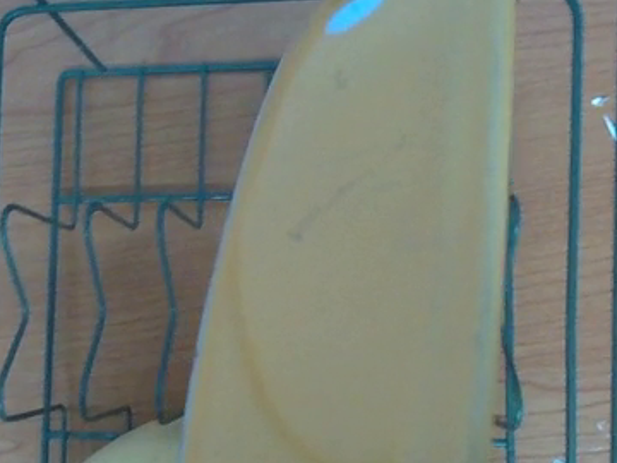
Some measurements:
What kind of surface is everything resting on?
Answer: Everything is resting on a brown wooden surface.
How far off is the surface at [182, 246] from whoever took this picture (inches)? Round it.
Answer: It's about 12 inches away.
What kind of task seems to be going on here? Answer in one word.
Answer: Racking
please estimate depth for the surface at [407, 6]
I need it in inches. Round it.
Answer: It's 3 inches away.
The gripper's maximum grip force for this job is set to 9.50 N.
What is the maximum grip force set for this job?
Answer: The maximum grip force is set to 9.50 N.
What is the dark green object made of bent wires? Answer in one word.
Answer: Rack
